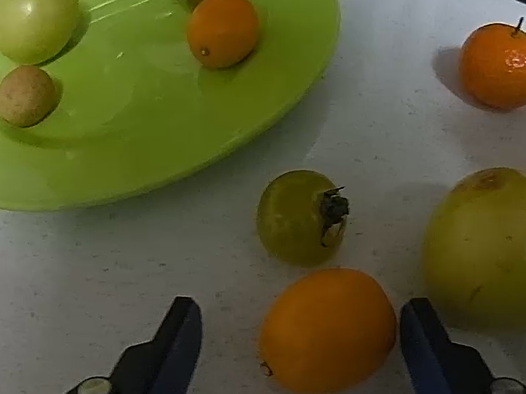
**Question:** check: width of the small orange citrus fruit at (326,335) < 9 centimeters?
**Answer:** yep

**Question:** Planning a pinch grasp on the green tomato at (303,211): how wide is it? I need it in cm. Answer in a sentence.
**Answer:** To fit around the green tomato at (303,211), the fingers should spread 2.7 centimeters.

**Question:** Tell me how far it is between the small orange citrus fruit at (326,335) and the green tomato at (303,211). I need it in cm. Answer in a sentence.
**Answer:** The segment joining the small orange citrus fruit at (326,335) and the green tomato at (303,211) has a length of 3.8 centimeters.

